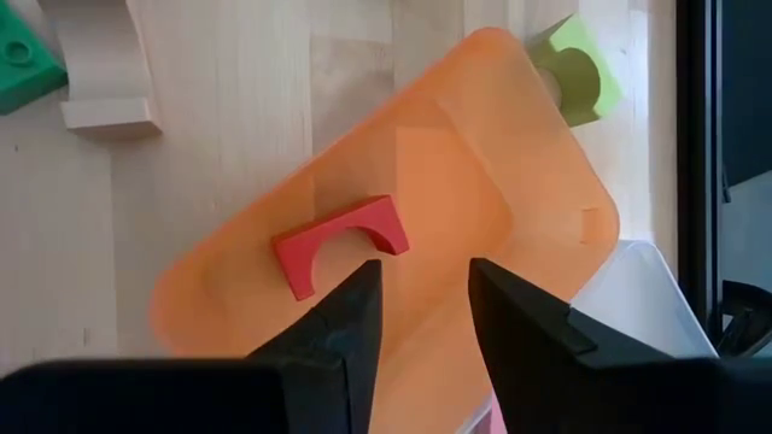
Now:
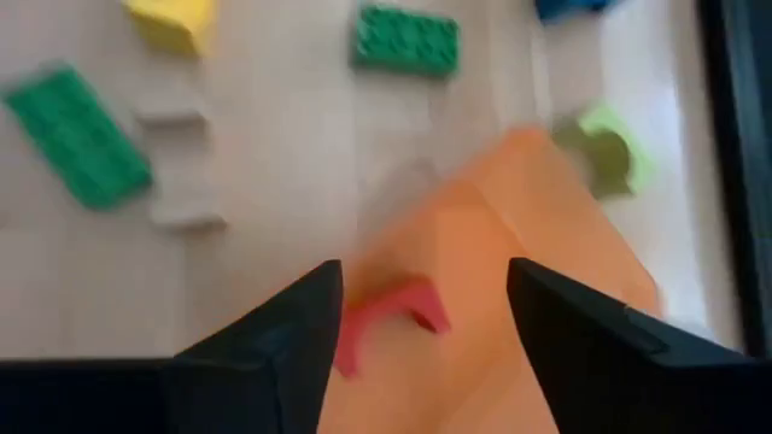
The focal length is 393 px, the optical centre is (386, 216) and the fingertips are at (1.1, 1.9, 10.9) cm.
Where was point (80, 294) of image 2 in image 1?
out of view
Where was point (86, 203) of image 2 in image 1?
out of view
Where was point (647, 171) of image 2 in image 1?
[614, 93]
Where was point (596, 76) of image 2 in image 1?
out of view
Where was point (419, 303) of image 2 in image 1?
[377, 224]
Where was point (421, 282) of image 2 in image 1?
[380, 200]
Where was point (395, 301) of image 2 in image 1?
[350, 220]
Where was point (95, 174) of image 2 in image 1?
out of view
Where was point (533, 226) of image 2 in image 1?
[498, 146]
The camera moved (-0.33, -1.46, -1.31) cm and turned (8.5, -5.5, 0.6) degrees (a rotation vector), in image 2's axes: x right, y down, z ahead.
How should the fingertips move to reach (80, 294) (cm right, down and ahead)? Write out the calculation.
Match in image 1: out of view, so can't triangulate
Estimated depth ≈ 19.0 cm
Right of the camera ≈ -15.0 cm
Down from the camera ≈ 3.9 cm
From the fingertips = (right, down, depth) - fingertips = (-15.0, 3.9, 19.0) - (1.1, 1.9, 10.9) = (-16.1, 2.0, 8.1) cm
Between the fingers? no
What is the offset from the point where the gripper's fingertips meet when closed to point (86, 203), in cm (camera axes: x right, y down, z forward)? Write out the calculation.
Match in image 1: out of view, so can't triangulate
Estimated depth ≈ 18.1 cm
Right of the camera ≈ -14.0 cm
Down from the camera ≈ -0.6 cm
From the fingertips = (right, down, depth) - fingertips = (-14.0, -0.6, 18.1) - (1.1, 1.9, 10.9) = (-15.1, -2.5, 7.2) cm
Between the fingers? no
